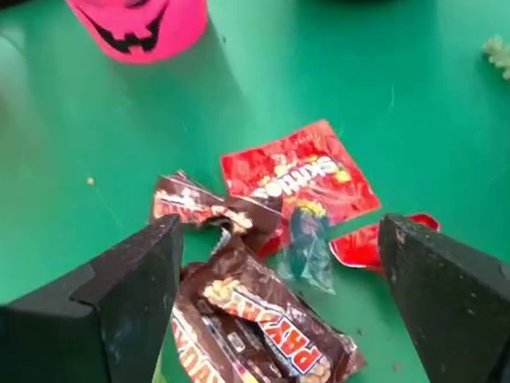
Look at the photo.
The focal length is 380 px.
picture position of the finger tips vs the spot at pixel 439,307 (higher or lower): higher
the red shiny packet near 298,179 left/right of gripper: right
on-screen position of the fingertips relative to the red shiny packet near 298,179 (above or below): below
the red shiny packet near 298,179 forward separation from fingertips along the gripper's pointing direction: 5.3 inches
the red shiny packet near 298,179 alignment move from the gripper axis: 1.0 inches right; 1.5 inches down
